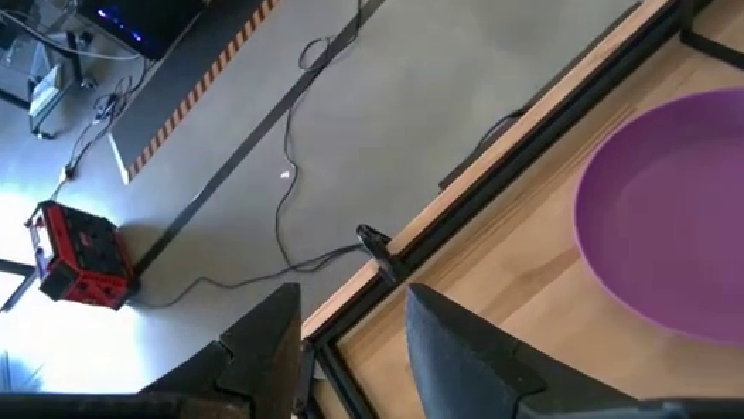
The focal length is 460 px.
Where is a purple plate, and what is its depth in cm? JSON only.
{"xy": [671, 201], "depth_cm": 37.4}
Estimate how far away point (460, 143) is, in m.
1.46
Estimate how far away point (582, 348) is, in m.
0.38
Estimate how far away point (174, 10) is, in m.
2.56
